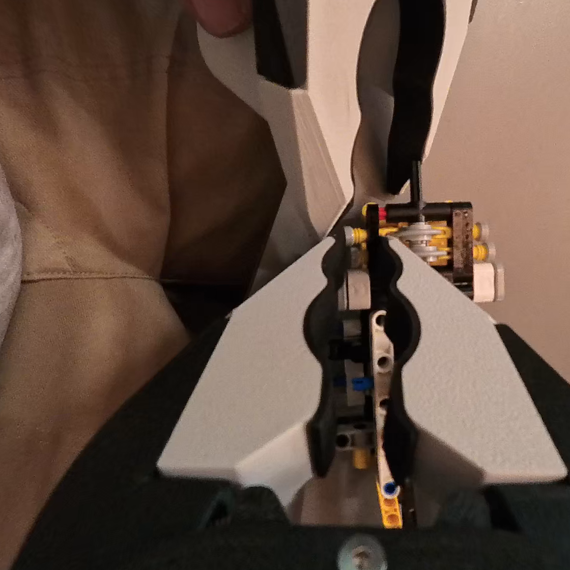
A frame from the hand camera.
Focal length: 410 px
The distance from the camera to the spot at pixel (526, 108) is six inches.
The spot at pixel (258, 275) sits seven inches from the camera.
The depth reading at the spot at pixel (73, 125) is eight inches.
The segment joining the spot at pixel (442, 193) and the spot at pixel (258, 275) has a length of four inches.
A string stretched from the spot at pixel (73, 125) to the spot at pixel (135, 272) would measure three inches.
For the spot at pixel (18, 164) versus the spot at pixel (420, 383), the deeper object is the spot at pixel (18, 164).
